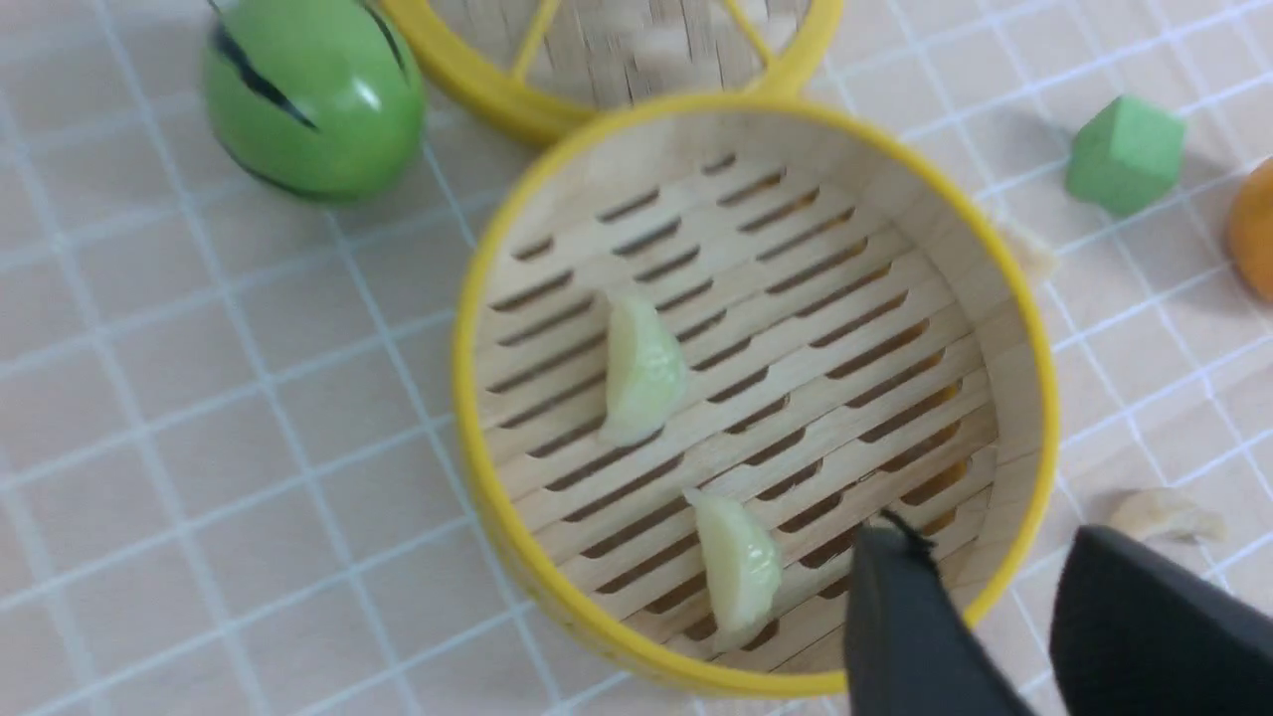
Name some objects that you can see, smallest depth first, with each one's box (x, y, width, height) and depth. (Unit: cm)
pale green dumpling: [684, 488, 99, 164], 30.4 cm
pale green dumpling: [599, 293, 89, 154], 31.6 cm
yellow bamboo steamer basket: [454, 94, 604, 604], 35.7 cm
yellow bamboo steamer basket: [381, 0, 462, 143], 36.1 cm
beige dumpling: [1108, 487, 119, 55], 39.5 cm
green block: [1066, 95, 119, 122], 40.0 cm
beige dumpling: [993, 216, 66, 67], 41.7 cm

